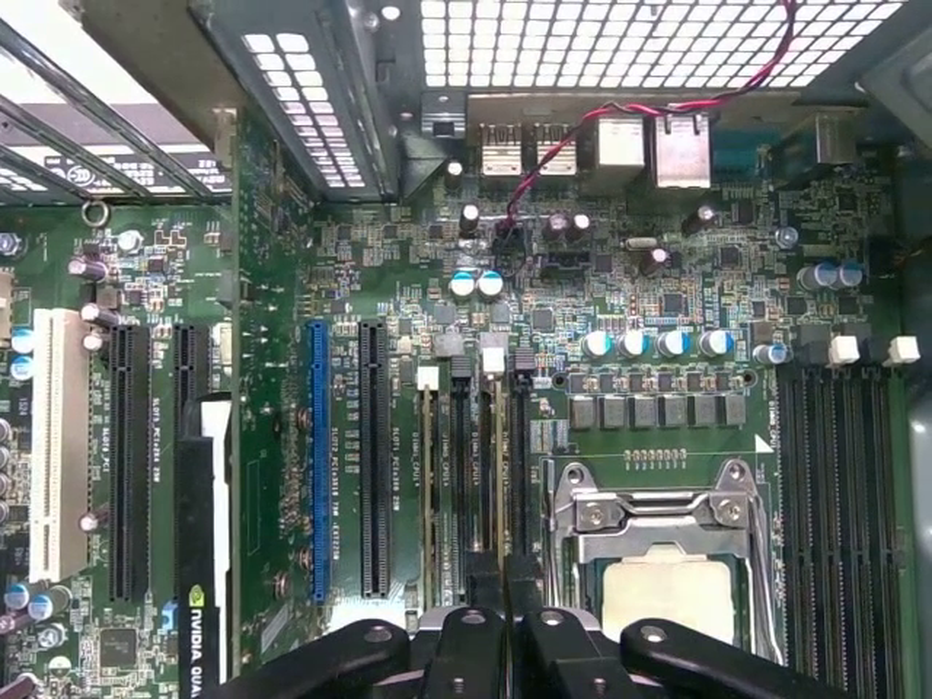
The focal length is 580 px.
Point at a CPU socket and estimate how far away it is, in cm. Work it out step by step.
Location: (664, 583)
Opposite edges: (546, 562), (769, 560)
Apparent size = √((769 − 546)² + (562 − 560)²) = 223 px
Real size ≈ 7.5 cm
Depth = focal length × real size / apparent size = 580 × 7.5 / 223 = 19.5 cm
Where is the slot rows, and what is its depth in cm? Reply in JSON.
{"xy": [462, 481], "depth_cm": 19.4}
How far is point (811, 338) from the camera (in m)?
0.194
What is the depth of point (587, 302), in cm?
20.0
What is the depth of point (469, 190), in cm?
20.0
